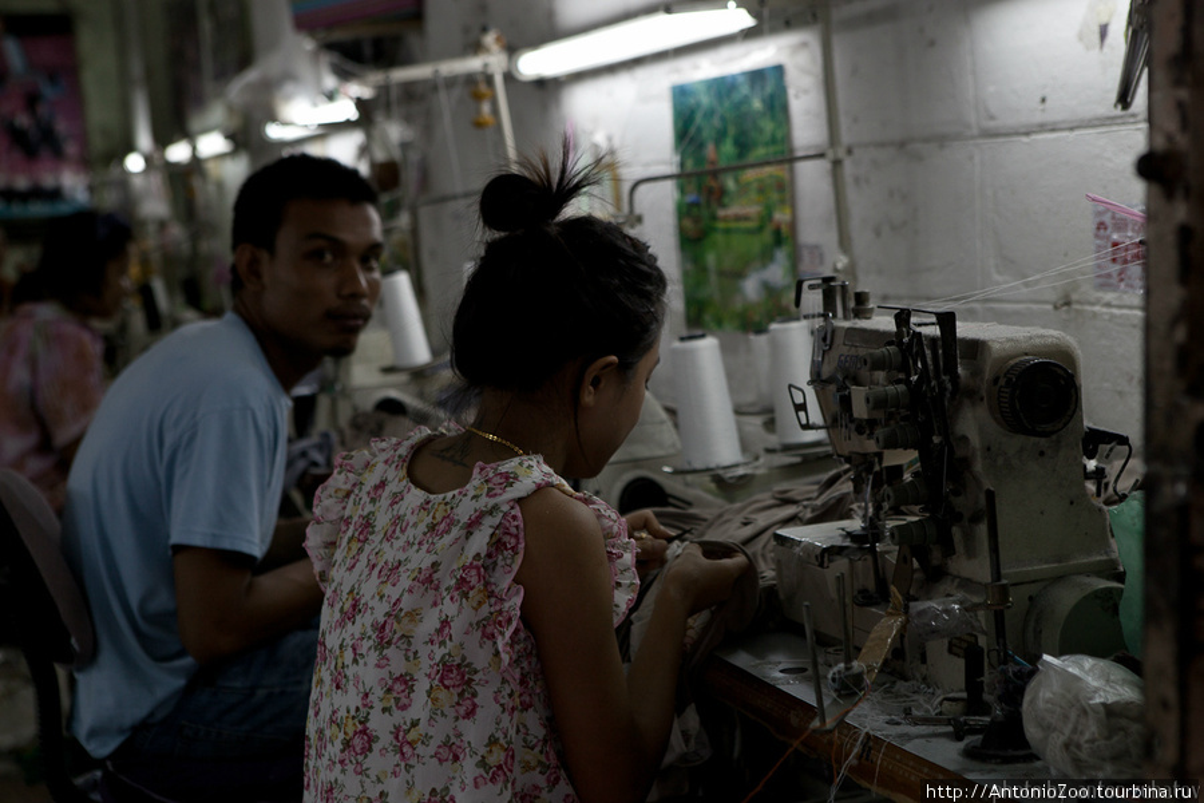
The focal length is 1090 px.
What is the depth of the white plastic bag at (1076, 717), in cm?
103.0
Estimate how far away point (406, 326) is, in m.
3.438
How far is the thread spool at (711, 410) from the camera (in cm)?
214.6
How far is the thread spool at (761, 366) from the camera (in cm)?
237.9
